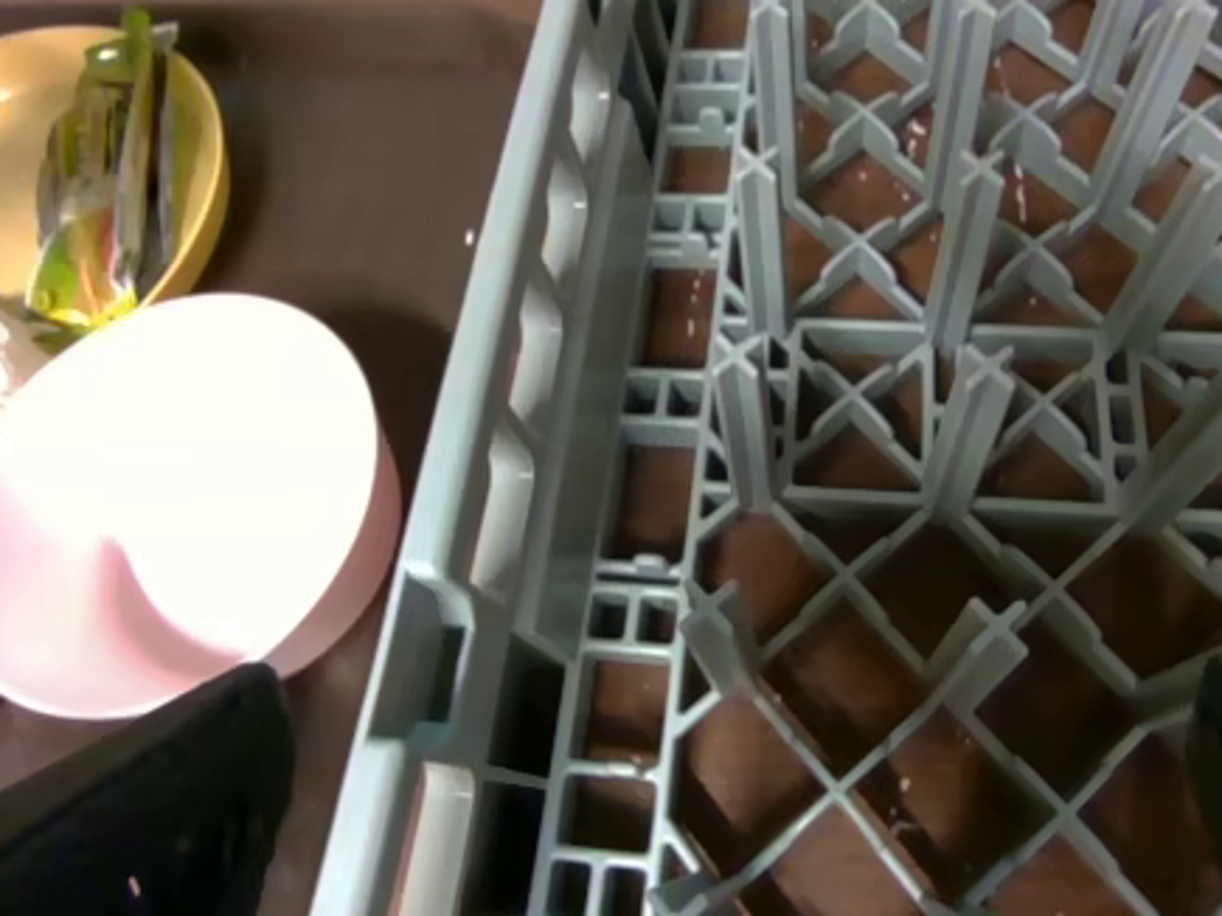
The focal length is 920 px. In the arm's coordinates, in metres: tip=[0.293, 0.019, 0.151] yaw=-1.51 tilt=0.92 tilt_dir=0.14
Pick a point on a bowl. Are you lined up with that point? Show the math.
Bowl: pixel (164, 552)
Going straight down, the gripper lands at: (786, 826)
Error right in the picture ~ -0.190 m
Error up in the picture ~ 0.077 m
Picture right, in the arm's axes = (cos(yaw), sin(yaw)) = (cos(-1.51), sin(-1.51)) = (0.061, -0.998)
Picture up, in the arm's axes = (-sin(yaw), cos(yaw)) = (0.998, 0.061)
Move = error right * picture right + error up * picture up = -0.190 * (0.061, -0.998) + 0.077 * (0.998, 0.061) = (0.065, 0.194) m
Target = tip + move = (0.293, 0.019) + (0.065, 0.194) = (0.358, 0.213) m
Length of the move = sqrt(0.065**2 + 0.194**2) = 0.205 m
Lined up (within 0.02 m)? 0.205 >= 0.02, so no
